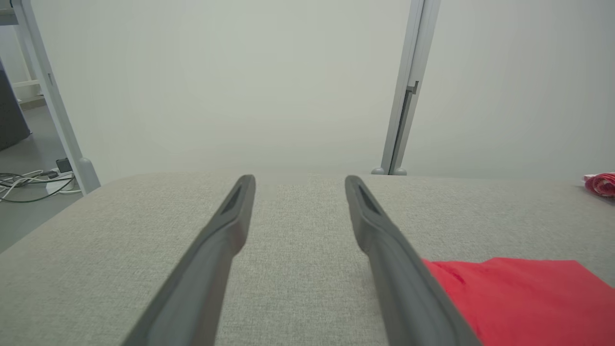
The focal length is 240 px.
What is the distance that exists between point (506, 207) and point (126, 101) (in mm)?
936

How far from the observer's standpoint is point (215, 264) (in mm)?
67

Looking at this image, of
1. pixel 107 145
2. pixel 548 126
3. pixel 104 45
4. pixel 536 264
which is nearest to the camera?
pixel 536 264

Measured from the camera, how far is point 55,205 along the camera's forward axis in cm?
95.1

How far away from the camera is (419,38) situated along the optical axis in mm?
581

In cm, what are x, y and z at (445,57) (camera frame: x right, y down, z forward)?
(35.8, -28.3, 59.6)

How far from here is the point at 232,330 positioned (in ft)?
0.604

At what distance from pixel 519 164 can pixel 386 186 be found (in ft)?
2.077

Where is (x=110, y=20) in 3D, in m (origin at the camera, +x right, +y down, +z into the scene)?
(-0.507, -0.380, 0.582)

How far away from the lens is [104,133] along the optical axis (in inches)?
29.01

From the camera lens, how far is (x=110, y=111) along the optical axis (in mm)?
698

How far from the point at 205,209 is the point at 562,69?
0.929 m

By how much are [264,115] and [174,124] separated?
282 mm

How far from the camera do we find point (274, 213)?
0.321 metres

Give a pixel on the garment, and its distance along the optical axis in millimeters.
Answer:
(518, 298), 181 millimeters

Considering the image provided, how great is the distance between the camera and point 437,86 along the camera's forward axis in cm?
63.1

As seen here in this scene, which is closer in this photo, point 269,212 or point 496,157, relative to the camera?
point 269,212
